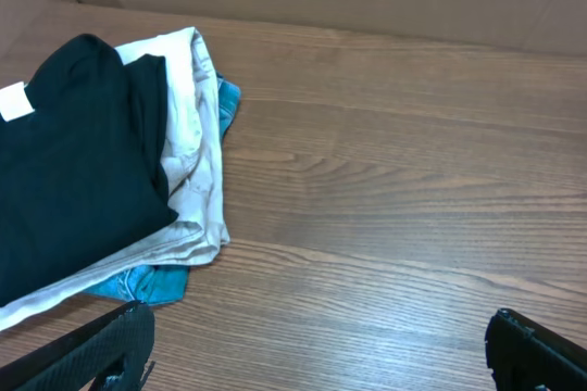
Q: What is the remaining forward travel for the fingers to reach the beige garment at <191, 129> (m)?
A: About 0.280 m.
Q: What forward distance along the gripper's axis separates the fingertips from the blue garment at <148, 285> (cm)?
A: About 18.8 cm.
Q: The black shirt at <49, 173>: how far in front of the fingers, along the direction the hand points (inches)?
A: About 7.5 in.
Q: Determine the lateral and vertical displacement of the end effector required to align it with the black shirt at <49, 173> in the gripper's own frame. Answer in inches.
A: Left: 8.7 in, down: 1.4 in.
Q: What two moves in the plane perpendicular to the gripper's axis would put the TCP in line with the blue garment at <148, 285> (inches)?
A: Left: 6.4 in, down: 5.8 in.
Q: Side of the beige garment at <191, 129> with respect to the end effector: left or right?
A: Left.
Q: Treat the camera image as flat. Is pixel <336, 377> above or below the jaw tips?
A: Below.
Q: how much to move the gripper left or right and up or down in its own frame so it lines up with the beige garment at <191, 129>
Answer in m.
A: Left: 0.133 m, down: 0.025 m.
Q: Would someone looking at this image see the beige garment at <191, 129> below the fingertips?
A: No.
